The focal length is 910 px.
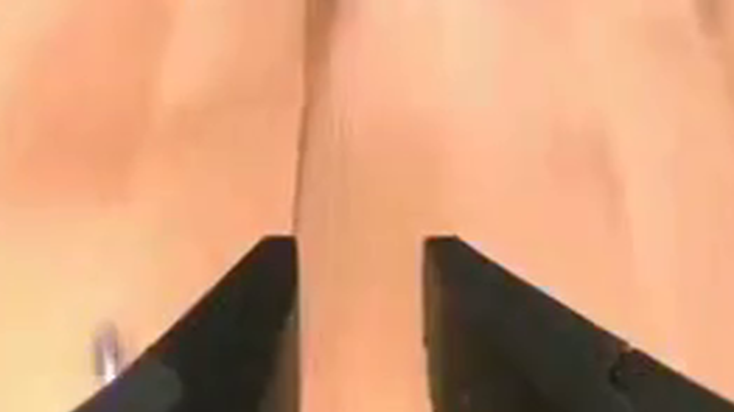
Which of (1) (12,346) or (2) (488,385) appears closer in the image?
(2) (488,385)

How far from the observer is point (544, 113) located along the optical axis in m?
0.288

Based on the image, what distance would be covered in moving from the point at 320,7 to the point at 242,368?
0.843 ft

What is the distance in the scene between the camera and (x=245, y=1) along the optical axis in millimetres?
315

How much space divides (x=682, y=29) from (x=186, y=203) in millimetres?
186

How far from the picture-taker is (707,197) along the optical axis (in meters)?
0.269

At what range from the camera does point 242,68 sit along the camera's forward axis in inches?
11.40

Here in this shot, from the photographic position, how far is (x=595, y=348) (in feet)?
0.257

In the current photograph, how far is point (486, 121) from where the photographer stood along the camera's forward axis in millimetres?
283

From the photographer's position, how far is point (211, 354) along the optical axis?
0.245 ft

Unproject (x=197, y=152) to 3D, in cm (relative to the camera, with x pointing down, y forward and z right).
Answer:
(-1.6, 26.2, -5.0)

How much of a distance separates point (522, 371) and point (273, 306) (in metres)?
0.023

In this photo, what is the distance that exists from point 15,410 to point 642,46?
22.9 cm

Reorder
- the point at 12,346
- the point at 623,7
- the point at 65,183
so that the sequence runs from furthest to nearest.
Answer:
1. the point at 623,7
2. the point at 65,183
3. the point at 12,346

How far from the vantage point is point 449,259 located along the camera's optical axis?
9.9 cm

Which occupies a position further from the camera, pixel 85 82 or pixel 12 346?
pixel 85 82

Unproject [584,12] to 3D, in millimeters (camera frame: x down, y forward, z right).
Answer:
(-69, 326, 76)

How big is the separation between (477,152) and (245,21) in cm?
9.5

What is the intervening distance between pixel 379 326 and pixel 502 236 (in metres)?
0.046

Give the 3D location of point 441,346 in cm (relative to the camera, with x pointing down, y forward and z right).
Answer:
(1.4, 9.7, 0.7)

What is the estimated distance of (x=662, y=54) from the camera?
31.3cm

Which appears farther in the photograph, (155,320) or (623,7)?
(623,7)

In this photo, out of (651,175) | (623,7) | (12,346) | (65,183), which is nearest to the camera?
(12,346)
